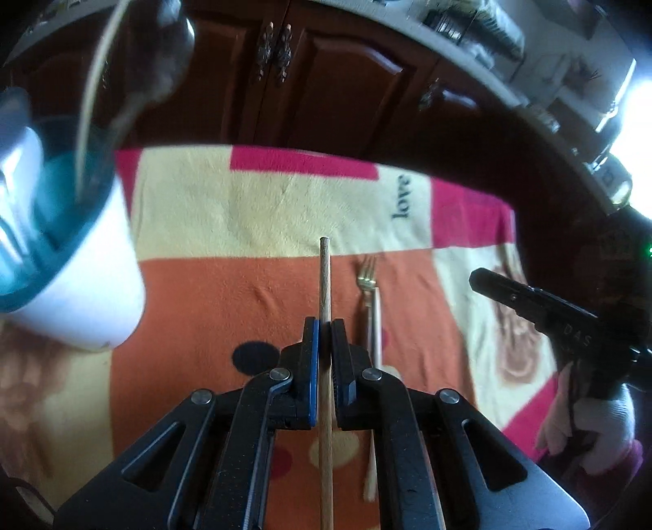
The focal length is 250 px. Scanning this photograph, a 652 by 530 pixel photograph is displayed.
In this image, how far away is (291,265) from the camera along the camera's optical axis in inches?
9.07

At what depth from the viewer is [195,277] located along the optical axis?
194 mm

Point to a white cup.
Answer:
(98, 294)

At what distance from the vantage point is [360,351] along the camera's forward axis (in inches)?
3.79

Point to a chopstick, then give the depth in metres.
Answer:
[325, 281], 0.141 metres

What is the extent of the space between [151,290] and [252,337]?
9.6 cm

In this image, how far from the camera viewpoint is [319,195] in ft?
0.809

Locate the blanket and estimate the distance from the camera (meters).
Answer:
(212, 302), 0.189 meters

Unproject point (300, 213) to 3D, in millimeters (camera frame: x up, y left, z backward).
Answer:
(52, 22, -241)

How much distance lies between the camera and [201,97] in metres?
0.441

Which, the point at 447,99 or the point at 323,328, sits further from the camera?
the point at 447,99

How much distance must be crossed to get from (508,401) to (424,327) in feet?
0.543

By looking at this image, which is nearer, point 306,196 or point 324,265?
point 324,265

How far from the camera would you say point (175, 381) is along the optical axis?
5.78 inches

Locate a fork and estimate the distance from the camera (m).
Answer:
[369,285], 0.245 m

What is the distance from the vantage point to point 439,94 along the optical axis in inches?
20.99

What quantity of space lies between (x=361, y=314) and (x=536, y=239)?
729 mm

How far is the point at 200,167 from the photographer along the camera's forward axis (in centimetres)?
20.0

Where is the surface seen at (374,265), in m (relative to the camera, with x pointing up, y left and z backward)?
(0.002, -0.055, -0.261)

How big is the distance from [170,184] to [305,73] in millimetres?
467

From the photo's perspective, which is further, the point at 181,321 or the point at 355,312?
the point at 355,312
